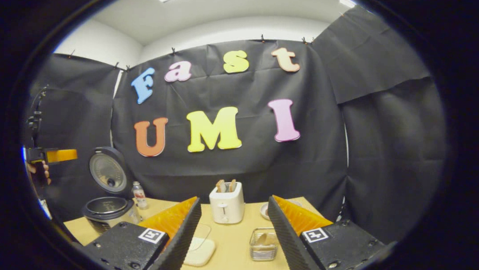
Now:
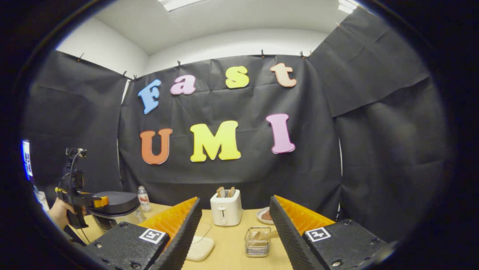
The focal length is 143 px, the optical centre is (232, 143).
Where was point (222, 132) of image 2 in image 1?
[221, 119]
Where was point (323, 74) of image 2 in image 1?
[327, 60]
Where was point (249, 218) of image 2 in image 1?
[252, 214]
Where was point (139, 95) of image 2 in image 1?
[132, 85]
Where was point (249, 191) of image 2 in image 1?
[251, 183]
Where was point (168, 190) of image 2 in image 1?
[165, 183]
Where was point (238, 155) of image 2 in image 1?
[239, 144]
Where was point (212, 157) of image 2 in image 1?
[211, 146]
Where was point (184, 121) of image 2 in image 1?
[179, 109]
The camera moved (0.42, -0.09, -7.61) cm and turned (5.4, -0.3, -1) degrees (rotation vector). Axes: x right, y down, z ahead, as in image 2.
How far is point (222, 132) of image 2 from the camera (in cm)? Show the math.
Match in image 1: (221, 119)
Lens distortion: small
Without the rotation = (221, 119) rotated by (-5.4, 0.3, 1) degrees = (222, 133)
Parallax in y = 133 − 132 = 1 px, too small to triangulate
Depth by eye ≈ 102.6 cm
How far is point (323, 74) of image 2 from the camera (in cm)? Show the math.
Match in image 1: (327, 60)
Lens distortion: too large to triangulate
Depth by eye ≈ 92.5 cm
